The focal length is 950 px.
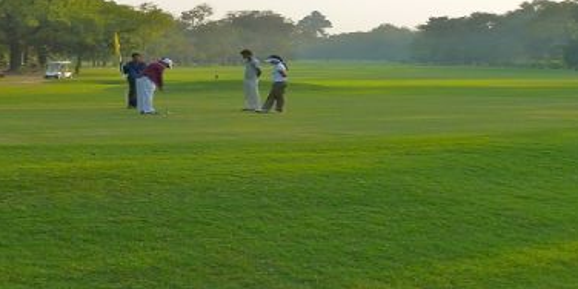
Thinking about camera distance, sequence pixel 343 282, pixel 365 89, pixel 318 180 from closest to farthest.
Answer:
1. pixel 343 282
2. pixel 318 180
3. pixel 365 89

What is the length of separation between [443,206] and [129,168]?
4055mm

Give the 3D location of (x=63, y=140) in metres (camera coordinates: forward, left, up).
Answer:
(15.48, 3.72, 0.05)

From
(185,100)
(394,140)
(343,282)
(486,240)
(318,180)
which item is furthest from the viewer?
(185,100)

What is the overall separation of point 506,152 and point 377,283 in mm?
6868

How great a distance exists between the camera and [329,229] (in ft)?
34.1

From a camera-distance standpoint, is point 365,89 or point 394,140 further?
point 365,89

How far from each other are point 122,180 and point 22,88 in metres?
45.0

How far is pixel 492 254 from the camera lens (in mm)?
9886

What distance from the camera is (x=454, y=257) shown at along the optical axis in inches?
383

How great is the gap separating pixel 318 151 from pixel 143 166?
3.07 m

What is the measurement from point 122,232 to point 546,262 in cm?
427

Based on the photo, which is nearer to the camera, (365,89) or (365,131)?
(365,131)

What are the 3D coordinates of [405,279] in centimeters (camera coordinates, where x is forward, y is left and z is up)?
(897, -105, -123)

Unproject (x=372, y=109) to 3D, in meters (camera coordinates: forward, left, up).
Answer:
(27.42, -2.36, 1.00)

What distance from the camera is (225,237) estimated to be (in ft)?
32.6

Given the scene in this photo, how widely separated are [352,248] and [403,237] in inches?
29.2

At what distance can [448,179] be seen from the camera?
13.0m

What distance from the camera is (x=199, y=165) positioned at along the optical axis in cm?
1295

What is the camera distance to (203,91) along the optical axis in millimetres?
46960

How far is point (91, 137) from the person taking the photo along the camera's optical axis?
639 inches

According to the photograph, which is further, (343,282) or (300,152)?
(300,152)

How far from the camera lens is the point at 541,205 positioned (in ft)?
39.6
